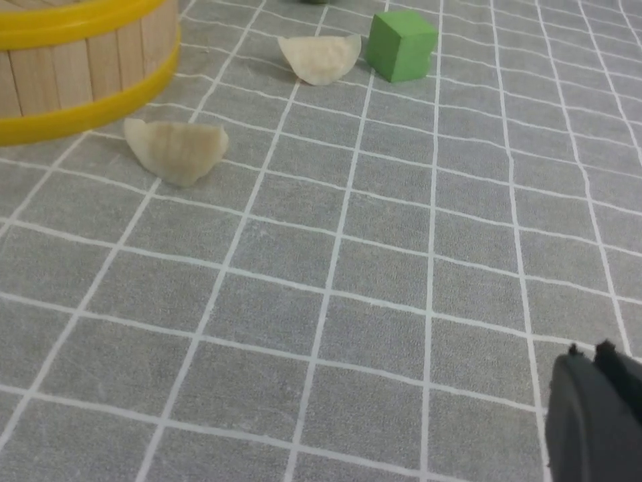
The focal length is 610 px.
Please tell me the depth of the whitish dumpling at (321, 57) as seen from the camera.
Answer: ~0.429m
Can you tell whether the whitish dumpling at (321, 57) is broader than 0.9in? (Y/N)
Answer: Y
